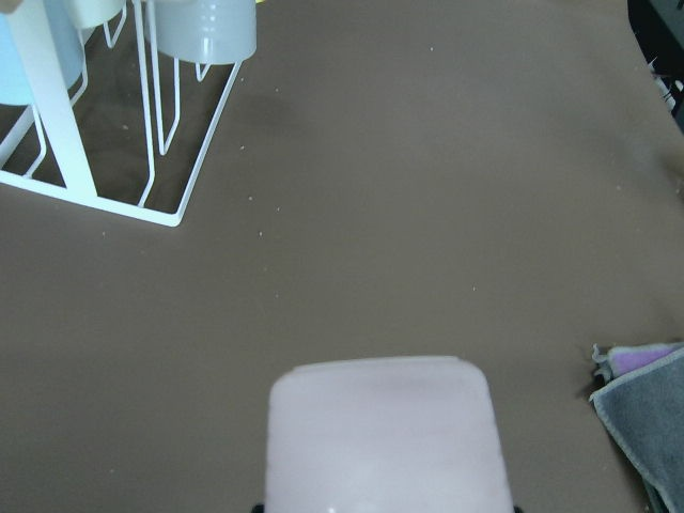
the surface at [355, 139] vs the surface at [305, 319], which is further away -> the surface at [355, 139]
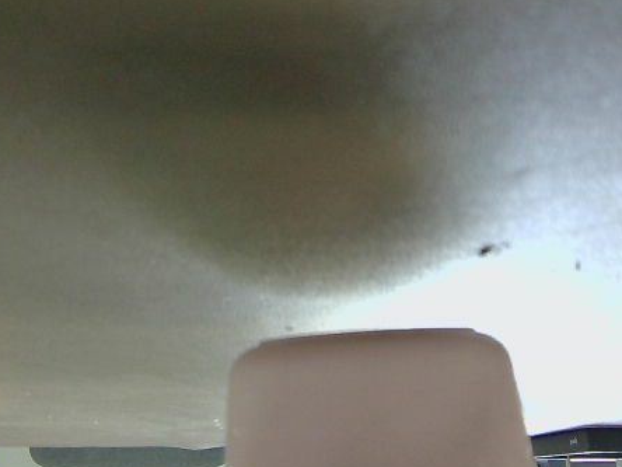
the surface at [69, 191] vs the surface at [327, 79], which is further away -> the surface at [69, 191]
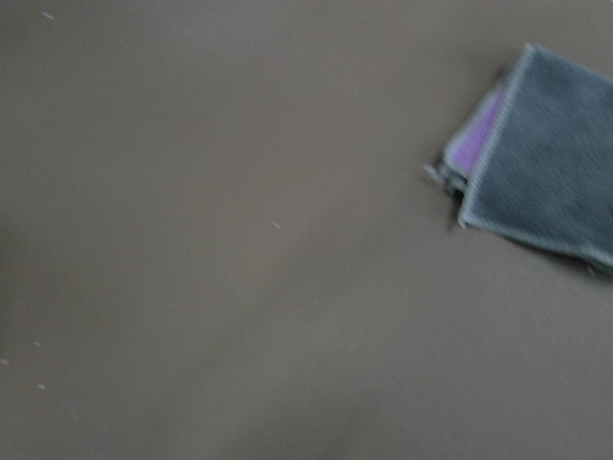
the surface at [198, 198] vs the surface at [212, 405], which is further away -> the surface at [198, 198]
